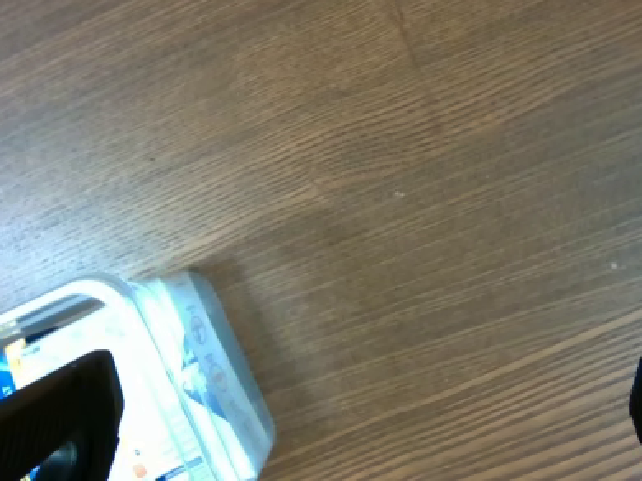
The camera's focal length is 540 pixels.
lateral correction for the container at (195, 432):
Left
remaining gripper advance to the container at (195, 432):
10.7 centimetres
